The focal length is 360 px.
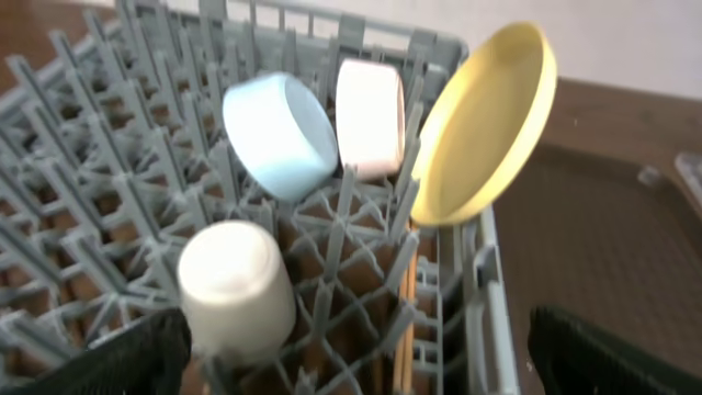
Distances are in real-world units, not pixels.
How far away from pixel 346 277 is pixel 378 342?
63 mm

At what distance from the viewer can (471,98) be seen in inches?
14.05

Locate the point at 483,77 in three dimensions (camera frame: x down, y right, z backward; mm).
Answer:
(-117, 126, -346)

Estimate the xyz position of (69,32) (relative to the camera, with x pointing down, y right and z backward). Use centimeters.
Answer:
(-24.7, -42.3, -52.5)

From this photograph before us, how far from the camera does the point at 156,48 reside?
0.514 meters

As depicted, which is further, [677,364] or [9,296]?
[677,364]

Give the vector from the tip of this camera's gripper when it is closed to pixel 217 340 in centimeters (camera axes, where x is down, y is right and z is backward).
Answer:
(5.1, -8.0, -11.4)

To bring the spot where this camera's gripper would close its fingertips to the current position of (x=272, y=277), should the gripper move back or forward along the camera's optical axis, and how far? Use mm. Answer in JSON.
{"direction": "forward", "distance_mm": 109}

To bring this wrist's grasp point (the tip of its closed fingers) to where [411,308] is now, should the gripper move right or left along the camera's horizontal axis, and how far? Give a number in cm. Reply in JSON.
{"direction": "right", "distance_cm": 3.7}

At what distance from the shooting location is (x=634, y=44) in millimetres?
589

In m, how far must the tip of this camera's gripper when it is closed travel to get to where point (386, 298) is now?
0.222

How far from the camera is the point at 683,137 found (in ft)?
1.835

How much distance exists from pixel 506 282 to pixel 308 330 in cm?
19.4

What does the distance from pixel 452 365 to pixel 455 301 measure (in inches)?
2.03

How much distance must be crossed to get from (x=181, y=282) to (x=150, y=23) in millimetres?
471

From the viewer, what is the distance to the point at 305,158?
0.287 m

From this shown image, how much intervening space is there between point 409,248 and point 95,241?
26.7 cm

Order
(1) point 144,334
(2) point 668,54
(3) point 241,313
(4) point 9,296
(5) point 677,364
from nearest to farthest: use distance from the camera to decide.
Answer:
1. (1) point 144,334
2. (3) point 241,313
3. (4) point 9,296
4. (5) point 677,364
5. (2) point 668,54

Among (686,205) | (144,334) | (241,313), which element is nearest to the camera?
(144,334)

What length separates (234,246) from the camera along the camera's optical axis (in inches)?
8.09

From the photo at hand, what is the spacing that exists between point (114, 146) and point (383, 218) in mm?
255

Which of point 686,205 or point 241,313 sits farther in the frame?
point 686,205

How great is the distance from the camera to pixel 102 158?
0.358 m

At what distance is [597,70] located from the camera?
2.056ft

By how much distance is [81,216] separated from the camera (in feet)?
0.958

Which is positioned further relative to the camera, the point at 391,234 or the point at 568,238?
the point at 568,238

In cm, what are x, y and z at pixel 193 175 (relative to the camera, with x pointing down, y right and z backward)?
(-2.4, -16.5, -36.6)
